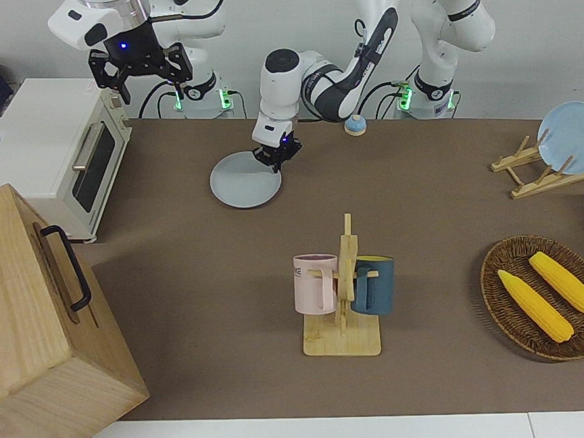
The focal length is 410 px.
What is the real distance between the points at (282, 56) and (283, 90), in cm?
6.9
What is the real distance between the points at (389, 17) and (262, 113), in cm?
33.6
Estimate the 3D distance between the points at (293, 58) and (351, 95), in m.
0.142
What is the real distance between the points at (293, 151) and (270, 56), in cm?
28.9
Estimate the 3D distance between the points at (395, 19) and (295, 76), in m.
0.236
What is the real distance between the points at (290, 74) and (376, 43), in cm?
18.5
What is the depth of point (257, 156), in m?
1.029
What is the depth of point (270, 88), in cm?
85.6
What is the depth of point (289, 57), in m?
0.842
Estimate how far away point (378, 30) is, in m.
0.832
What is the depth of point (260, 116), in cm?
93.4
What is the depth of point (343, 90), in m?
0.858
